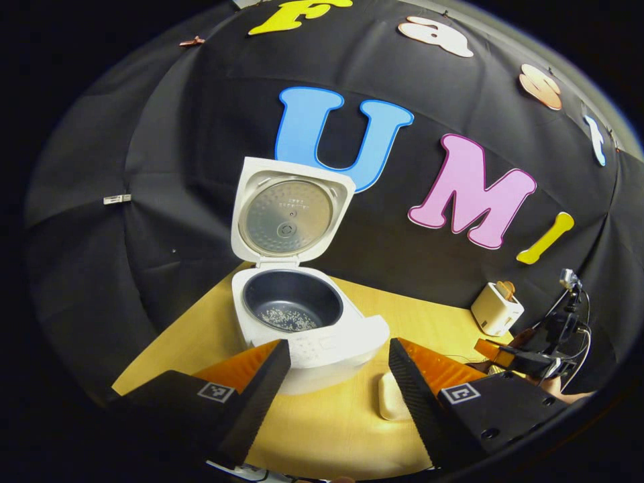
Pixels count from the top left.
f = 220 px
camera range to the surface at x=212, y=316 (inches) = 18.5
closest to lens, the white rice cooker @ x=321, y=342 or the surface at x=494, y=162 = white rice cooker @ x=321, y=342
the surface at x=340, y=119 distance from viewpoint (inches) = 17.7
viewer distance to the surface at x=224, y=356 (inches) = 14.3
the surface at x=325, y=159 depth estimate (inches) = 20.3
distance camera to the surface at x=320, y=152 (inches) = 20.0
